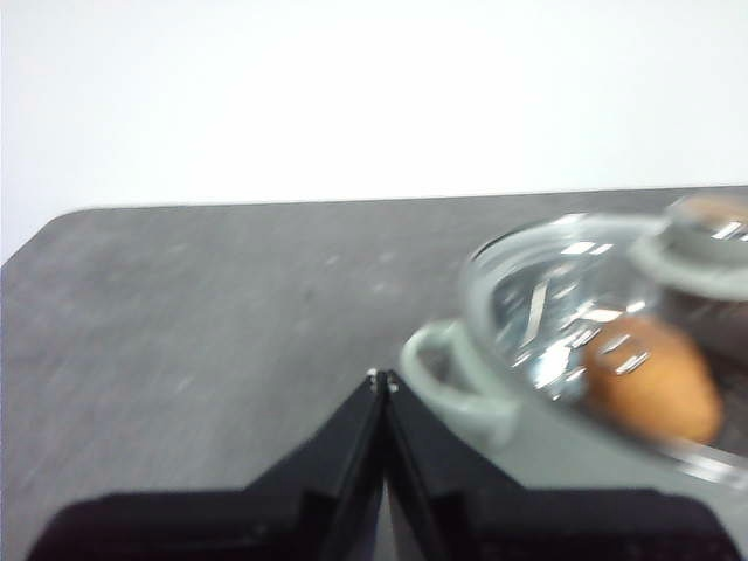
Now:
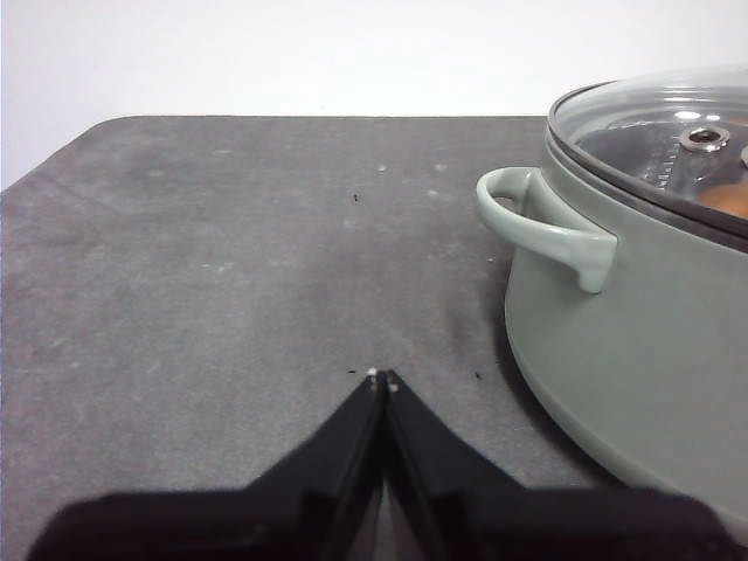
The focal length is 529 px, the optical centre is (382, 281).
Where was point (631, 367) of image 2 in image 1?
hidden
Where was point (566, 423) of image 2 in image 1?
hidden
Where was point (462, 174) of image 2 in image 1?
[406, 264]
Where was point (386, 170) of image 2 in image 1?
[335, 262]
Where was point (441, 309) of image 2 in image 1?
hidden
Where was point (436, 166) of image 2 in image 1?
[382, 256]
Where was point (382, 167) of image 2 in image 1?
[332, 260]
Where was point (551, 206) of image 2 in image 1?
[466, 368]
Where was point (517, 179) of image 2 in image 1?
[441, 335]
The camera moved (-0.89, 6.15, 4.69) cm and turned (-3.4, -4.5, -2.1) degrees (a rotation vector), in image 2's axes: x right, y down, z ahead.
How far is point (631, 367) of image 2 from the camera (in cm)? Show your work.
Same point in image 1: hidden, so can't triangulate
Estimated depth: about 20.6 cm
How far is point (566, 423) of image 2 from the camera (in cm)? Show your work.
Same point in image 1: hidden, so can't triangulate
Estimated depth: about 24.9 cm
